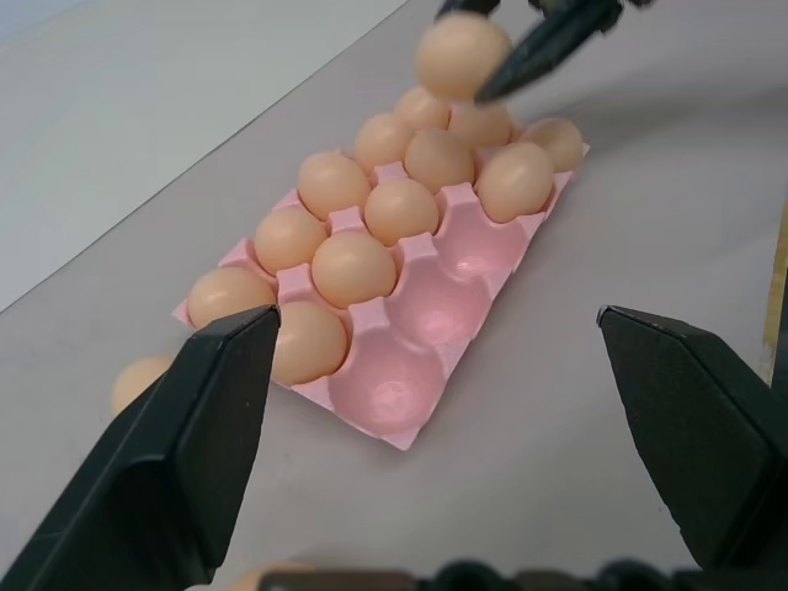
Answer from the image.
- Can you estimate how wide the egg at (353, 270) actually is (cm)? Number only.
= 3.8
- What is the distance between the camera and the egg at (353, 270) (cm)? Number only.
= 22.6
